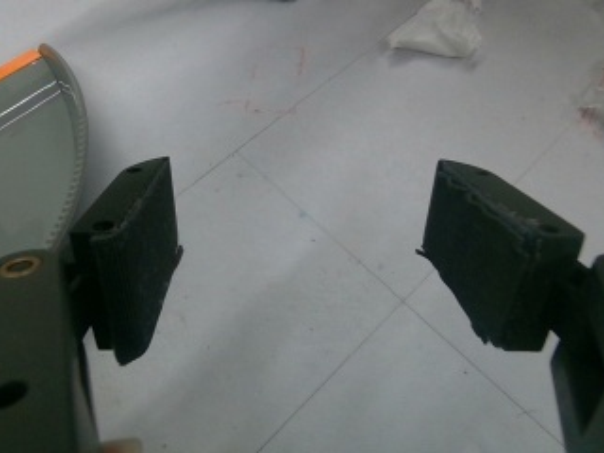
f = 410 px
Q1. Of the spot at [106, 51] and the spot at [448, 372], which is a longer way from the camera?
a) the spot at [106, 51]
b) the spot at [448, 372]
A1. a)

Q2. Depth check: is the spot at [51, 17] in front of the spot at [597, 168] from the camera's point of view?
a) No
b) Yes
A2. a)

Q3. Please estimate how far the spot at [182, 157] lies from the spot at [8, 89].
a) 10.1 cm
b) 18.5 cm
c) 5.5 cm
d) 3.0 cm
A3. a)

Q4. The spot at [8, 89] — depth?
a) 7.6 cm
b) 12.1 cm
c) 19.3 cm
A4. c)

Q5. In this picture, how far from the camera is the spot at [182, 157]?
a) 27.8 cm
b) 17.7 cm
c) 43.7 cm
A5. b)

